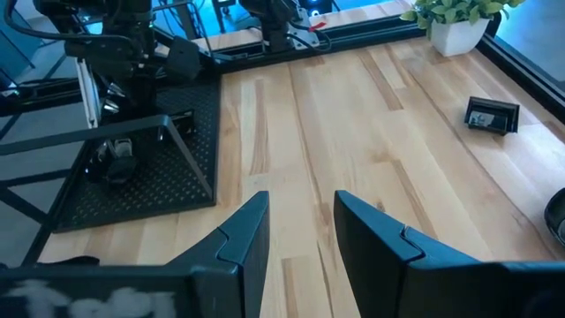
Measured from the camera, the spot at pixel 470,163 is 36.8 centimetres away.
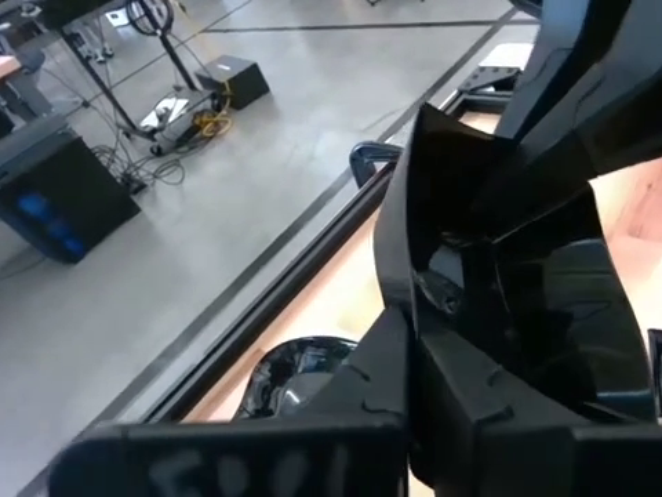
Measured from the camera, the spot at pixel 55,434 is 164.4 centimetres away.
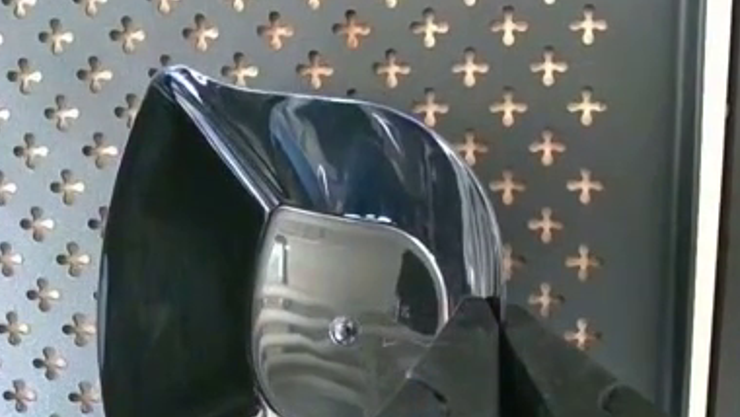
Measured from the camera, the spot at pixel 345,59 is 13.5 centimetres away.
